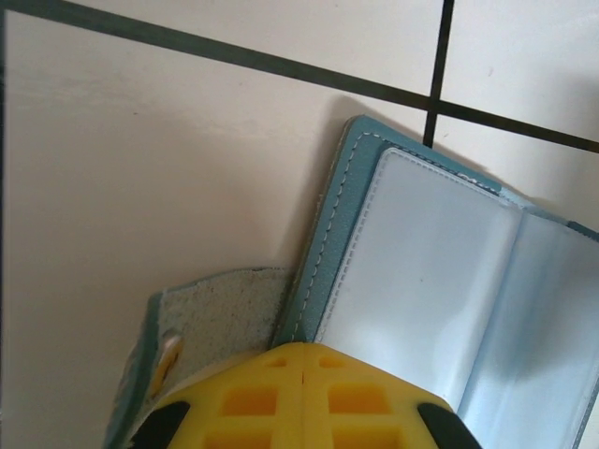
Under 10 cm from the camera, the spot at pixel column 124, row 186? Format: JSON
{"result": true}
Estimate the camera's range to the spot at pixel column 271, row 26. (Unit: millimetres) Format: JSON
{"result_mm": 82}
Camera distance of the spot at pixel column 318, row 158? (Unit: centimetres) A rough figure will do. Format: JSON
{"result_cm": 9}
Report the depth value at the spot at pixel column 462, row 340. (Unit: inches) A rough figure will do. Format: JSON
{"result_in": 5}
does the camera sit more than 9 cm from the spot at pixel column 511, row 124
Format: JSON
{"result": true}
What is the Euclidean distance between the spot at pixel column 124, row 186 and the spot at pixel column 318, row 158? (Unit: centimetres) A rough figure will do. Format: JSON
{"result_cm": 4}
